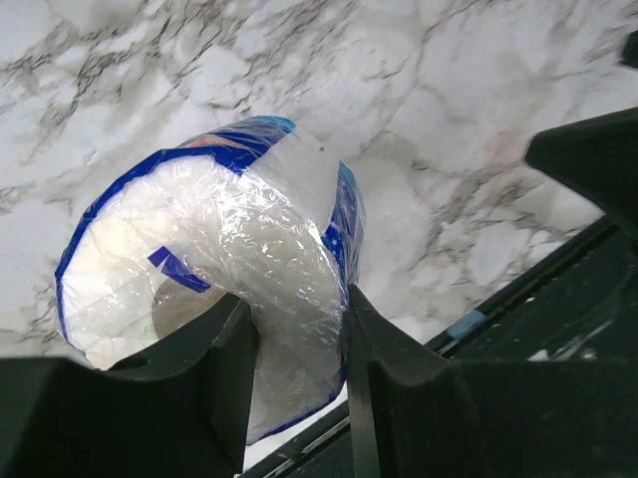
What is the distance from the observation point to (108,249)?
11.9cm

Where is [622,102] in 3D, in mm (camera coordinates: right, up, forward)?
(234, 110, 301)

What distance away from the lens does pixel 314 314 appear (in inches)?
4.97

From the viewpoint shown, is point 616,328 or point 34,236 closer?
point 34,236

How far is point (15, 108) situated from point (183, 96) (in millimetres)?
110

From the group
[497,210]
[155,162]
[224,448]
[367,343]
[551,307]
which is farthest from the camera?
[551,307]

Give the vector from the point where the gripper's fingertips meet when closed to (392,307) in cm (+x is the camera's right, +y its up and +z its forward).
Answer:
(6.2, -3.2, 16.1)

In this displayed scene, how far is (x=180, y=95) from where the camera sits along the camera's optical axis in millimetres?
267

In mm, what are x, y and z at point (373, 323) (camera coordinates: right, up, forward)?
(13, -21, 101)

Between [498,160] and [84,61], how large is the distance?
30.3cm

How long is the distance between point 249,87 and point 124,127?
0.298ft

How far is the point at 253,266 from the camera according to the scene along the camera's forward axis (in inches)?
4.70

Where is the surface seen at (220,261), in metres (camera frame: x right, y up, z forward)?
(-0.030, -0.005, 0.118)

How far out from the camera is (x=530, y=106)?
11.56 inches

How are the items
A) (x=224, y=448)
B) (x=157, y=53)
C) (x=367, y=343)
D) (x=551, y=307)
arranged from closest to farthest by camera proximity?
1. (x=224, y=448)
2. (x=367, y=343)
3. (x=157, y=53)
4. (x=551, y=307)

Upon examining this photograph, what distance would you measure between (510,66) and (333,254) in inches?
9.98

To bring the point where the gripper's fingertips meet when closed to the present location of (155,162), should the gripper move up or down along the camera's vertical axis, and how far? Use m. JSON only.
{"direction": "up", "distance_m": 0.044}

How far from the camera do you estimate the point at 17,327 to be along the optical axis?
282mm

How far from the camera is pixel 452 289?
313 millimetres

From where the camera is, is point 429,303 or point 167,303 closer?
point 167,303

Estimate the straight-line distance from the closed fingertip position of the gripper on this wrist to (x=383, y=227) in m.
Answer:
0.16

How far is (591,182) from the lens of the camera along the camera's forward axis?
0.432 feet

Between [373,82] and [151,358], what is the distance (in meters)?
0.26

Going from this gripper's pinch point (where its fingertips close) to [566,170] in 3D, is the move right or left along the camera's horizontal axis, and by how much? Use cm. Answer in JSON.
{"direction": "right", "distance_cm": 9.3}

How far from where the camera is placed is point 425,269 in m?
0.31

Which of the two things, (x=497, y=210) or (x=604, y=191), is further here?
(x=497, y=210)

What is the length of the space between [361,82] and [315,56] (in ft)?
0.12
